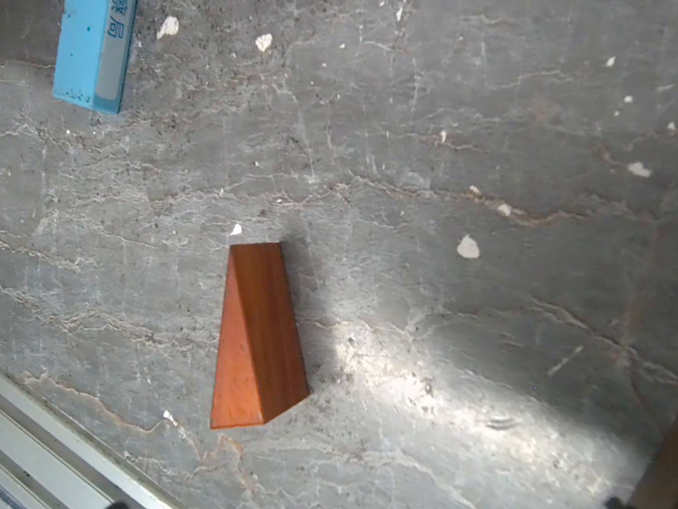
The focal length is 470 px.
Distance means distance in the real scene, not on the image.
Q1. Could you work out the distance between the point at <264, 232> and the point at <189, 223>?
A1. 4.1 cm

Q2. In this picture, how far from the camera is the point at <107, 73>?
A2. 22.3 cm

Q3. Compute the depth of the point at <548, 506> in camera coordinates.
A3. 15.0 cm

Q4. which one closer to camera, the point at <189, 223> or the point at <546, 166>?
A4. the point at <546, 166>

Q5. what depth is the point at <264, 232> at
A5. 19.7 cm

